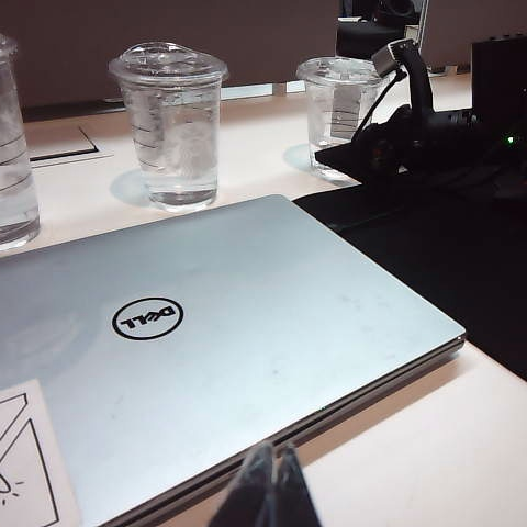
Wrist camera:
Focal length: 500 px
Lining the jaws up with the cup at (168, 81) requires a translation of 118 millimeters left and 15 millimeters up.
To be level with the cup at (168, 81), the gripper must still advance 349 millimeters.
